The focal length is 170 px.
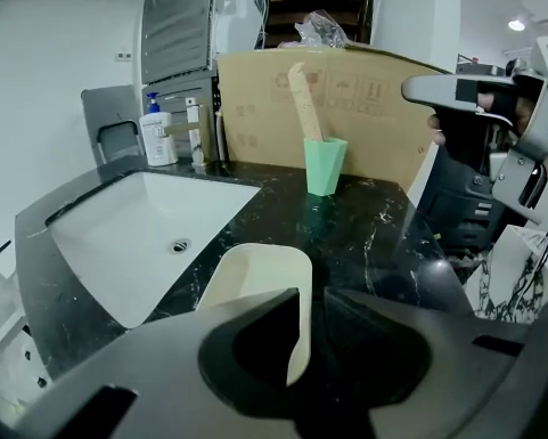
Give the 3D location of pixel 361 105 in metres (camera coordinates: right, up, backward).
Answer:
(0.163, 0.222, -0.261)

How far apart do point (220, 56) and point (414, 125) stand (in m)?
0.456

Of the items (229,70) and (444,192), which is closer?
(229,70)

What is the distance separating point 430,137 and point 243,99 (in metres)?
0.428

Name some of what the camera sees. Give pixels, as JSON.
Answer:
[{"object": "basin", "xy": [147, 238]}, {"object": "dish", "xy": [256, 282]}]

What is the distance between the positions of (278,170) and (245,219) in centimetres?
20.0

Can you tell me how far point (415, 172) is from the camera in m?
0.308

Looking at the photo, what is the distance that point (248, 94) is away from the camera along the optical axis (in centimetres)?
33.0

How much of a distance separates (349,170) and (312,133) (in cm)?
17.6

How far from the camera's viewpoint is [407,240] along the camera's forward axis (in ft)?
0.603

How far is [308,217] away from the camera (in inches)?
9.46

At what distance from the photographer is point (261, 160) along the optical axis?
1.439 ft

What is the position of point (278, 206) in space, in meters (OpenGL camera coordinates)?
(0.007, 0.019, -0.266)

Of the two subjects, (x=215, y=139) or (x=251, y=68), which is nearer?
(x=251, y=68)

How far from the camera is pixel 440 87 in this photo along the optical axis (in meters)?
0.077

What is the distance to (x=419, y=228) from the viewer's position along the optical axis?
19.8 centimetres

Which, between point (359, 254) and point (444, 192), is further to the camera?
point (444, 192)

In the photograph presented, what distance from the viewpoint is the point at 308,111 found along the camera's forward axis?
0.717ft
